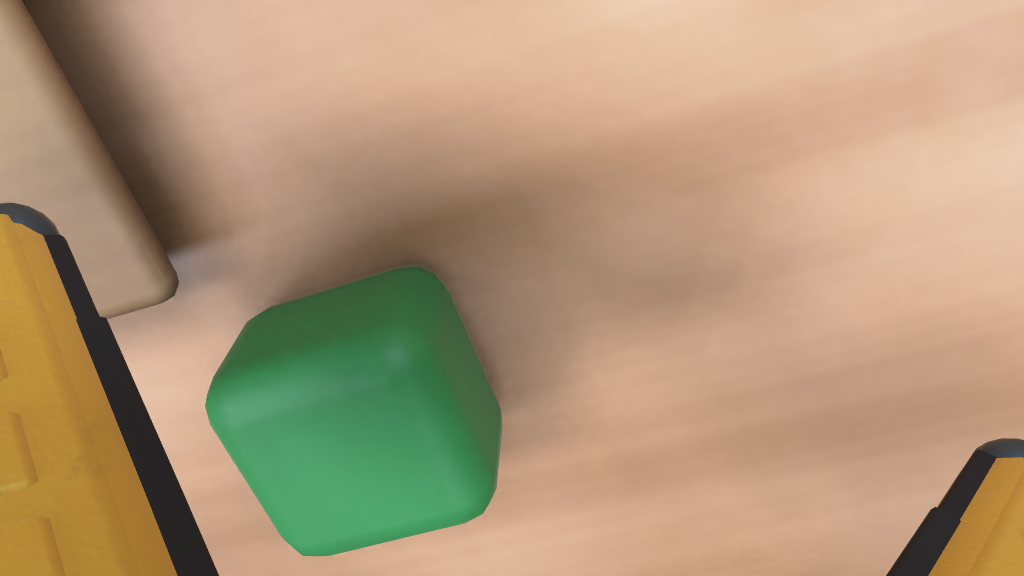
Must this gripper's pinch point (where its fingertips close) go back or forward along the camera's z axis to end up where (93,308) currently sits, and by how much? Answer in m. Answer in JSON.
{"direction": "back", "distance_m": 0.023}

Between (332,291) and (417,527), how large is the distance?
47 mm

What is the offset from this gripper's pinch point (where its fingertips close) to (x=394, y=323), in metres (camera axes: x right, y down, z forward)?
(-0.020, -0.011, 0.033)

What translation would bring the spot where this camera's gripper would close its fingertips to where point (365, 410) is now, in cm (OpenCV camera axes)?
(-2.4, 0.3, 3.2)

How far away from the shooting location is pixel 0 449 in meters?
0.071

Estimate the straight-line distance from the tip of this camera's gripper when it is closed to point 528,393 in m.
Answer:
0.072

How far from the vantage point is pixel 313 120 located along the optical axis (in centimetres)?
16.2

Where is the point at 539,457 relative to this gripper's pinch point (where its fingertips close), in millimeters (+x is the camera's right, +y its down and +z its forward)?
(6, 20, 79)

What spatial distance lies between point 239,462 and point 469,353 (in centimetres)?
4.6

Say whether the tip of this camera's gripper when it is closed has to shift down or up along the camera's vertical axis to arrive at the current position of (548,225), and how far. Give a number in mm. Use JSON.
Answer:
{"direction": "up", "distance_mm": 29}

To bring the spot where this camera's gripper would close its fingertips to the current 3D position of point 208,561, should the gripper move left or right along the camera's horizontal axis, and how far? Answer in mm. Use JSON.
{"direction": "left", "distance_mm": 24}

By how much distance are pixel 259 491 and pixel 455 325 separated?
0.046 metres

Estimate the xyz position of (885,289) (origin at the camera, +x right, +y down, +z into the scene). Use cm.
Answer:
(7.2, 0.0, 17.3)

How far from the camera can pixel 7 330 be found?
8.3 centimetres

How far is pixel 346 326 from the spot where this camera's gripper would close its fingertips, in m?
0.047

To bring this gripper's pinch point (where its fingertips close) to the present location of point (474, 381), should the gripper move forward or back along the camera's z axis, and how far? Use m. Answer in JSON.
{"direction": "forward", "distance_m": 0.051}

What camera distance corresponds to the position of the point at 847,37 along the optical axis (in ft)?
0.493

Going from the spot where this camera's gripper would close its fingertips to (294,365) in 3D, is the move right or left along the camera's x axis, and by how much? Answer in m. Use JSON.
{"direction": "left", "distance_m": 0.037}

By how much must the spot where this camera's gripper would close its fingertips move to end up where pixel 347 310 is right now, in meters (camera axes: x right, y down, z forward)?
(-0.029, -0.013, 0.042)

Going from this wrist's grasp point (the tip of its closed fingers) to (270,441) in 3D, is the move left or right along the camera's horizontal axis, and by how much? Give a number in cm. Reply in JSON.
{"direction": "left", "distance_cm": 4.1}
